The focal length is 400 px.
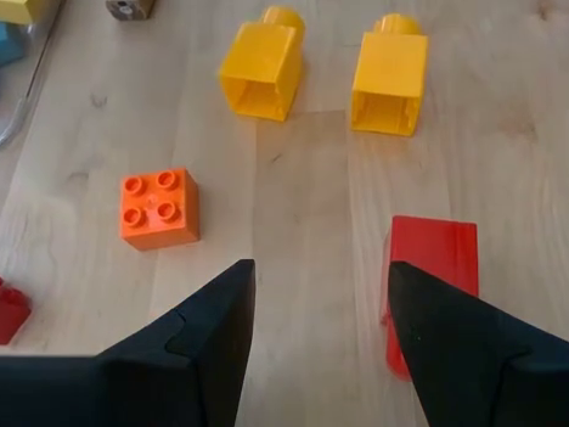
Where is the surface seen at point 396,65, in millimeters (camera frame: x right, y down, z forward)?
(52, -68, 181)

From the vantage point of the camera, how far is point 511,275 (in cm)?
16.7

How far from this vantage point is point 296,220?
19.1 cm

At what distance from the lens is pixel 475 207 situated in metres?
0.182

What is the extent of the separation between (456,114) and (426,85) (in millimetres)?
24

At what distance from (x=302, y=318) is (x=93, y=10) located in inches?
10.02

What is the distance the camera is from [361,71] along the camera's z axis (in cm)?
18.3

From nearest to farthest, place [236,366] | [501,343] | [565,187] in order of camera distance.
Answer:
[501,343], [236,366], [565,187]

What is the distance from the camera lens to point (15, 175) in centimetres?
22.3

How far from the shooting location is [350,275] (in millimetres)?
176

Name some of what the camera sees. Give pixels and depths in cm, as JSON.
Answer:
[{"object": "red block", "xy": [435, 248], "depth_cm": 14.5}, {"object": "orange block", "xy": [158, 211], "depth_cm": 17.8}]

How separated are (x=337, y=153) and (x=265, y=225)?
0.053 metres

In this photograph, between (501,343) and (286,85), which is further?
(286,85)

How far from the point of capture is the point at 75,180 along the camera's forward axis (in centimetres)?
21.6

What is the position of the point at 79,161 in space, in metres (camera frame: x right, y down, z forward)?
(-0.116, -0.029, 0.222)

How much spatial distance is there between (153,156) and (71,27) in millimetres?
132

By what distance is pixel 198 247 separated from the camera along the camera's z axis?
19.1cm

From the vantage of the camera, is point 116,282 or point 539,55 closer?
point 116,282
